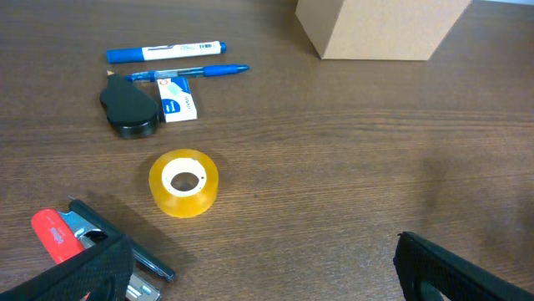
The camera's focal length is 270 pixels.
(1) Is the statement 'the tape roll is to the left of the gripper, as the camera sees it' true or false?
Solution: true
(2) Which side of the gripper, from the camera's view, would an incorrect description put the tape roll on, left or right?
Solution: right
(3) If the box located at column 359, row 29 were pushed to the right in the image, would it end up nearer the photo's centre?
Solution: no
